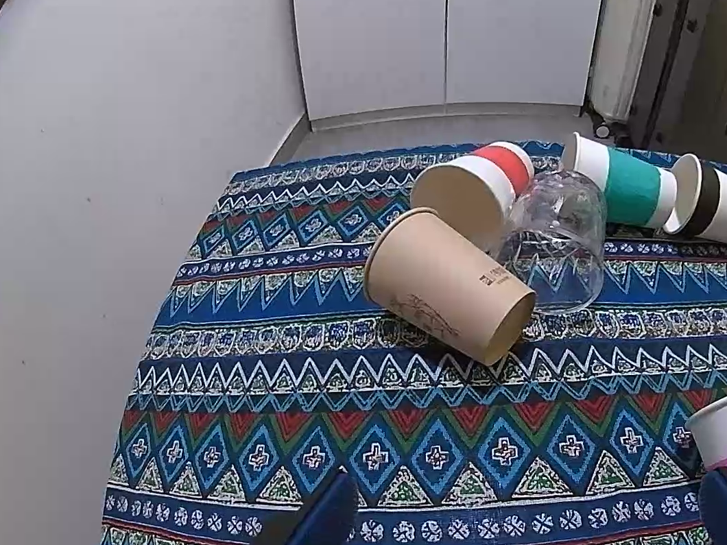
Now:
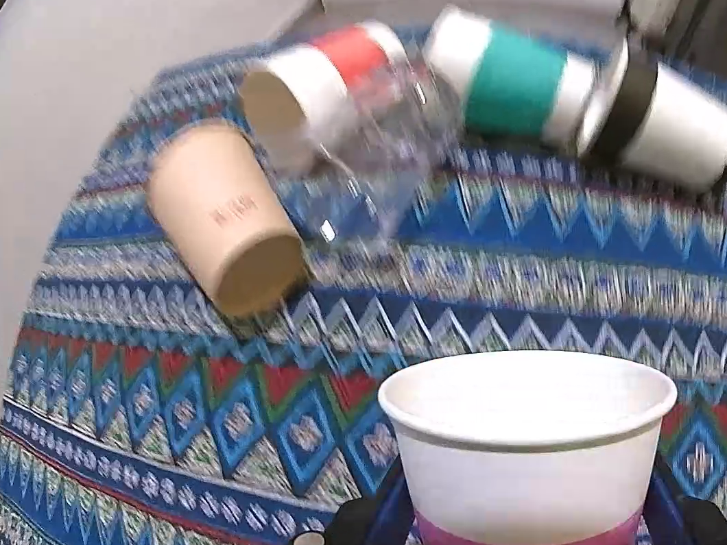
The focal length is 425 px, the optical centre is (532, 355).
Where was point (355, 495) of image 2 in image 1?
[626, 478]
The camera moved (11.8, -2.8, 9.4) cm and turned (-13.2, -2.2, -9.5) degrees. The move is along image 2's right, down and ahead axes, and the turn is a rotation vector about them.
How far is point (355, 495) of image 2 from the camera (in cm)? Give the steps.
In image 1: (626, 478)
Lens distortion: too large to triangulate
Depth ≈ 14.0 cm
